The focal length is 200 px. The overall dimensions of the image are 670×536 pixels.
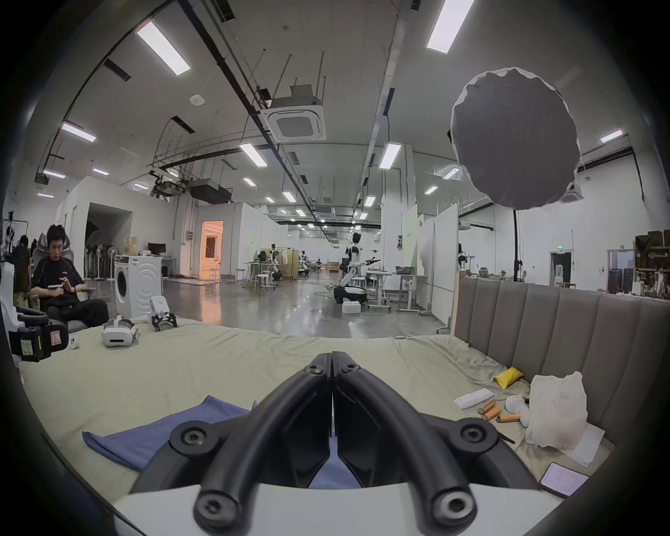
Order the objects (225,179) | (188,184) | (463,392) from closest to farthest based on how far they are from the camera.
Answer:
(463,392), (188,184), (225,179)

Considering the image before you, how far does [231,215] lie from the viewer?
21.270 feet

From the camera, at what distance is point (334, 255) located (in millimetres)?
7368

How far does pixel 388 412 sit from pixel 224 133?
274.85 inches

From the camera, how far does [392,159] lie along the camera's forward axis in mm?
4072

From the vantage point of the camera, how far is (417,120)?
4086mm

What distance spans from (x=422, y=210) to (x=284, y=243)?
18.215 feet

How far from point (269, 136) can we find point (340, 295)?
4.041 m

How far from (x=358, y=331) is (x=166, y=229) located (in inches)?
302.09

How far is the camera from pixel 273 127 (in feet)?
9.345

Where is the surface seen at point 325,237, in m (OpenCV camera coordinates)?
(-0.363, -1.192, 7.439)

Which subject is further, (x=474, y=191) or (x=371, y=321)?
(x=474, y=191)

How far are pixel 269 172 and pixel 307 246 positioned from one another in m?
3.197

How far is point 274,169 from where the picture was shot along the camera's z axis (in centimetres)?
640.6

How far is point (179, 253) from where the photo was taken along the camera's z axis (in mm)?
5809

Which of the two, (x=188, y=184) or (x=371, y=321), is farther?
(x=188, y=184)

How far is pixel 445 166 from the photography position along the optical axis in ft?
19.407

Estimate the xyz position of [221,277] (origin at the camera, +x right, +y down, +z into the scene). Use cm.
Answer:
(-404.2, 32.0, 630.1)

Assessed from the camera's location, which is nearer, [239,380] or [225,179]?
[239,380]

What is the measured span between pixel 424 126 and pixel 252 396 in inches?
250.52

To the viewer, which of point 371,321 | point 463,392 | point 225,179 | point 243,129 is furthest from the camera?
point 225,179

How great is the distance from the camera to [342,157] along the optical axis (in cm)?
632.7

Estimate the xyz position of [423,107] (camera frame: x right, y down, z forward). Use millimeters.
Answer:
(2192, -4013, 3534)
